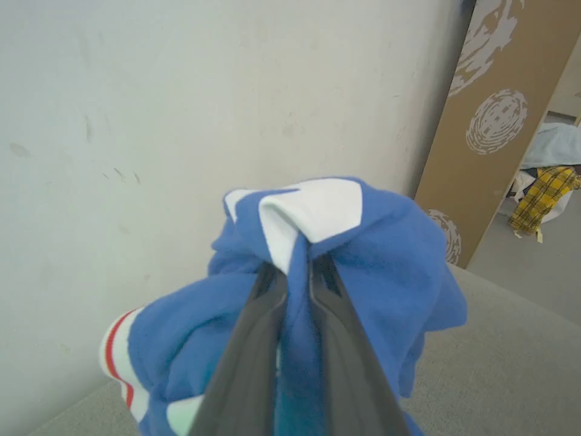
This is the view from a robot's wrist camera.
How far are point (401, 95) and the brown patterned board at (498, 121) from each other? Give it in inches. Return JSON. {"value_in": 11.5}
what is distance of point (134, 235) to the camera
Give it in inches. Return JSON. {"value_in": 15.5}
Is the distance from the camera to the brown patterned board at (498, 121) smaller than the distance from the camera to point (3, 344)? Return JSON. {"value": false}
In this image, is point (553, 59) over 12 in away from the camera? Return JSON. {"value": true}
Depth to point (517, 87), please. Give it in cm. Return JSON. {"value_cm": 71.2}
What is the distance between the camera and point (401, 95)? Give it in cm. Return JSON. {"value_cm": 72.7}
